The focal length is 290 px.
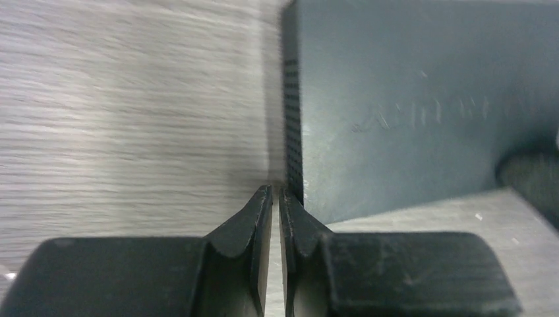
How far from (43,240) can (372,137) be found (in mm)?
158

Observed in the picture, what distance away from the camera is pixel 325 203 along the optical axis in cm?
13.5

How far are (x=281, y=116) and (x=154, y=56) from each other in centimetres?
6.3

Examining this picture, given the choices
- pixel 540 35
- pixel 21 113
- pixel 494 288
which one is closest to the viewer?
pixel 494 288

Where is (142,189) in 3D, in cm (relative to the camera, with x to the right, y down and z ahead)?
(-6.5, 1.4, 13.4)

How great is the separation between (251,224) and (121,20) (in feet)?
0.323

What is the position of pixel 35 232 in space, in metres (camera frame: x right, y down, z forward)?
(-0.109, 0.032, 0.126)

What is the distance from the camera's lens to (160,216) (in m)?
0.140

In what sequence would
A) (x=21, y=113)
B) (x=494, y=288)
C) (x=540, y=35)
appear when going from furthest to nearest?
(x=540, y=35), (x=21, y=113), (x=494, y=288)

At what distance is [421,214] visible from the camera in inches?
7.25

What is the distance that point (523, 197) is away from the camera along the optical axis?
0.148 m

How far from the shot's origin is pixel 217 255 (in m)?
0.040

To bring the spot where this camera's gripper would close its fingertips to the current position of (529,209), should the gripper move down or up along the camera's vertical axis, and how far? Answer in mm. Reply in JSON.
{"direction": "down", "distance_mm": 19}

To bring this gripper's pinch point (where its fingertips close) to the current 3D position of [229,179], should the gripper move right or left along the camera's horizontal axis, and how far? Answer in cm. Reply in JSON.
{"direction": "left", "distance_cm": 2.3}

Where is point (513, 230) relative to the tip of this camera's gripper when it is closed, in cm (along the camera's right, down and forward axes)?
(18.0, 3.5, 6.4)

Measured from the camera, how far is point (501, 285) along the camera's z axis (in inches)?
1.21

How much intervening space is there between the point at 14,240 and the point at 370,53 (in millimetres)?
177

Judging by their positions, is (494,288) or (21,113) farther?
(21,113)

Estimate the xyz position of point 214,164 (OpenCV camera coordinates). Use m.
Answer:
(-0.032, 0.002, 0.140)

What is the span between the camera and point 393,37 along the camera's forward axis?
0.407 ft

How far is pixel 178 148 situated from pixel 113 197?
0.124 feet

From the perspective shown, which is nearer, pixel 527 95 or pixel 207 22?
pixel 207 22

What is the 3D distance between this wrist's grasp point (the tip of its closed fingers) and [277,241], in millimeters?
30

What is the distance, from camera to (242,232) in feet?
0.285

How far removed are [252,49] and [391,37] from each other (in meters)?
0.062

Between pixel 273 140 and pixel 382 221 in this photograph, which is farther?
pixel 382 221

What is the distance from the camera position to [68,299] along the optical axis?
3.0 cm
